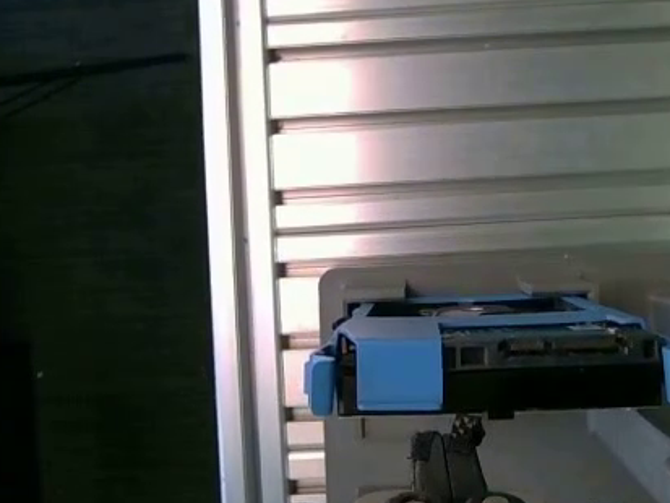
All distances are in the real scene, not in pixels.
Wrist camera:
Question: Work out how far the spot at <474, 140> is from the spot at <52, 437>.
Answer: 1.13 meters

Question: Distance between the spot at <64, 54> and the spot at <468, 34> please
Answer: 1.06 meters

Question: The spot at <468, 34> — depth?
Answer: 0.34 meters

Question: How far away does the spot at <388, 409> sit from the point where this was shot?
Answer: 0.20 meters

Question: How far away does the spot at <47, 210> sit from the point where this was shot?
Answer: 1.22 meters

